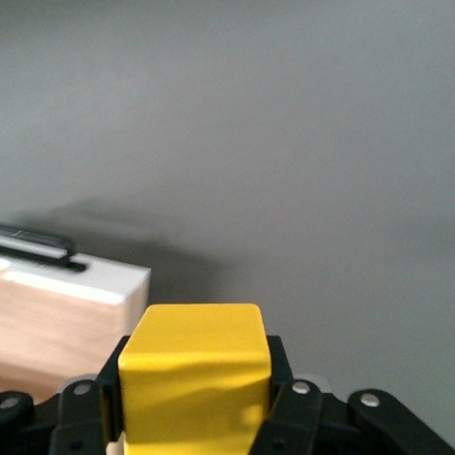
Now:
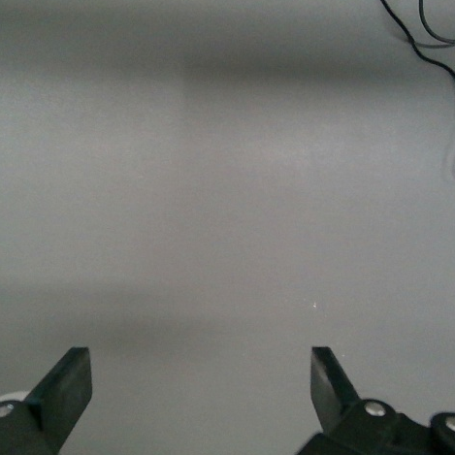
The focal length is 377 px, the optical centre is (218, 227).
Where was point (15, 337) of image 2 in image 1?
[298, 245]
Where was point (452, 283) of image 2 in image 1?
out of view
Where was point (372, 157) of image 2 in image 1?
out of view
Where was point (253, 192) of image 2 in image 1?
out of view
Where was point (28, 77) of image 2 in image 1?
out of view
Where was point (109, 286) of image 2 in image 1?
[396, 163]
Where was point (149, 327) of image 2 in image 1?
[451, 196]
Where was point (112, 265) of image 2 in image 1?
[396, 138]
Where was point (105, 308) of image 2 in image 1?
[395, 188]
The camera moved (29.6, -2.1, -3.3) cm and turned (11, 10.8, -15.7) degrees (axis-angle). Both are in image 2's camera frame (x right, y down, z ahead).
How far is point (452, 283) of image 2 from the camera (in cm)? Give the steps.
Same point in image 1: out of view, so can't triangulate
Depth by eye ≈ 53.8 cm
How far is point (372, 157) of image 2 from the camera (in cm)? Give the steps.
Same point in image 1: out of view, so can't triangulate
Depth by eye ≈ 52.0 cm
